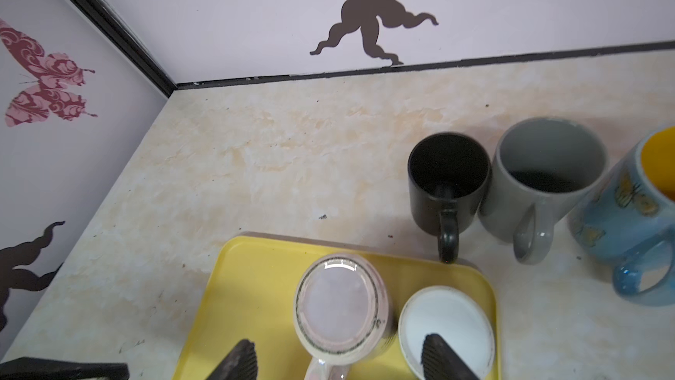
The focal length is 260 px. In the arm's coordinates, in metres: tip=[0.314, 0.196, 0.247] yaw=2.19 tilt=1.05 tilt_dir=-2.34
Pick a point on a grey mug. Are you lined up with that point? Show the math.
Grey mug: at (548, 162)
Spot straight below the gripper: (399, 364)
Error right in the picture ≈ 0.181 m
Error up in the picture ≈ 0.164 m
Picture right, in the arm's axes = (cos(yaw), sin(yaw)) = (cos(2.19), sin(2.19)) = (-0.580, 0.814)
Picture up, in the arm's axes = (-sin(yaw), cos(yaw)) = (-0.814, -0.580)
Move = error right * picture right + error up * picture up = 0.181 * (-0.580, 0.814) + 0.164 * (-0.814, -0.580) = (-0.238, 0.052) m
New position = tip + move = (0.314, 0.196) + (-0.238, 0.052) = (0.076, 0.248) m
Length of the move = sqrt((-0.238)^2 + 0.052^2) = 0.244 m
Lined up (within 0.02 m)? 0.244 >= 0.02, so no
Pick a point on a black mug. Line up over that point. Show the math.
Black mug: at (447, 174)
Spot straight below the gripper: (399, 364)
Error right in the picture ≈ 0.091 m
Error up in the picture ≈ 0.194 m
Picture right, in the arm's axes = (cos(yaw), sin(yaw)) = (cos(2.19), sin(2.19)) = (-0.580, 0.814)
Picture up, in the arm's axes = (-sin(yaw), cos(yaw)) = (-0.814, -0.580)
Move = error right * picture right + error up * picture up = 0.091 * (-0.580, 0.814) + 0.194 * (-0.814, -0.580) = (-0.211, -0.038) m
New position = tip + move = (0.314, 0.196) + (-0.211, -0.038) = (0.103, 0.158) m
Length of the move = sqrt((-0.211)^2 + (-0.038)^2) = 0.214 m
Lined up before the move (within 0.02 m)? 0.214 >= 0.02, so no
